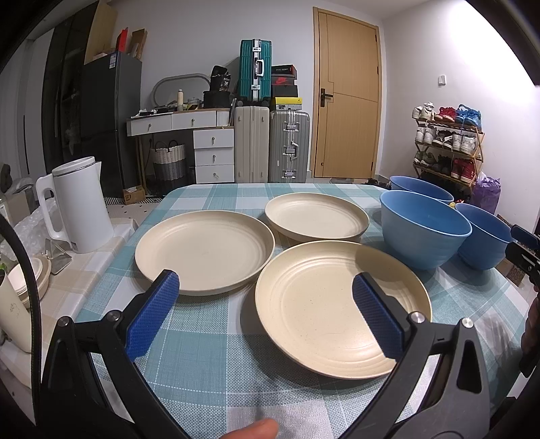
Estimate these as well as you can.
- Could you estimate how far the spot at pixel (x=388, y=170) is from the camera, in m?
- 2.73 meters
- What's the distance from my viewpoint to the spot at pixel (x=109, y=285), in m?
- 0.24 meters
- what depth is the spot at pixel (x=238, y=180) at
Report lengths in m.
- 2.17 meters
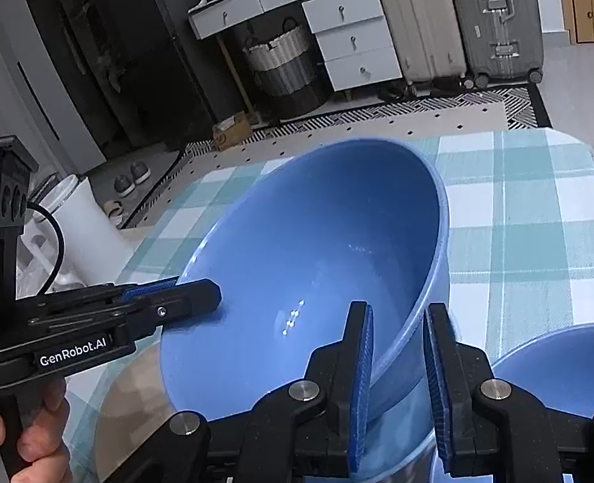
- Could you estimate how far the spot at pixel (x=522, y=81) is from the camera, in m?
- 1.56 meters
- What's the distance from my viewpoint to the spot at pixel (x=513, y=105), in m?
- 1.46 meters
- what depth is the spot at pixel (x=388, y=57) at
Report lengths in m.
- 1.79 meters
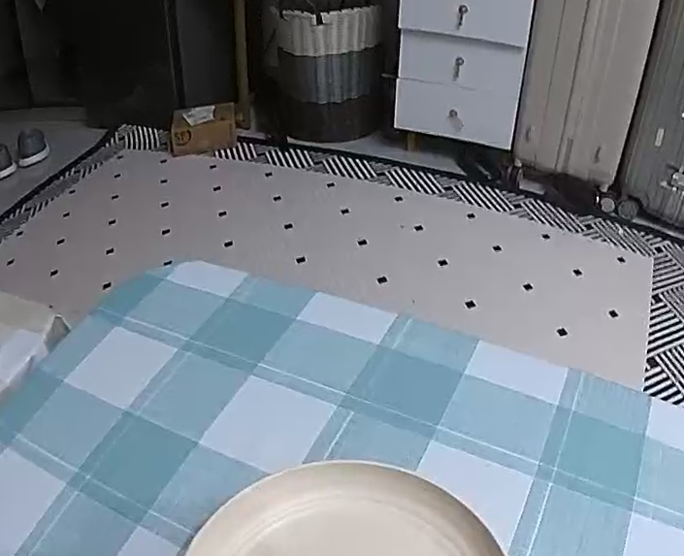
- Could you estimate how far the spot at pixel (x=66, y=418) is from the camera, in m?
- 0.48 meters
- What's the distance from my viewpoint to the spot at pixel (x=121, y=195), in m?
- 1.91 meters
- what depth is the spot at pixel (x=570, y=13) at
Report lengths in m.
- 1.48 meters
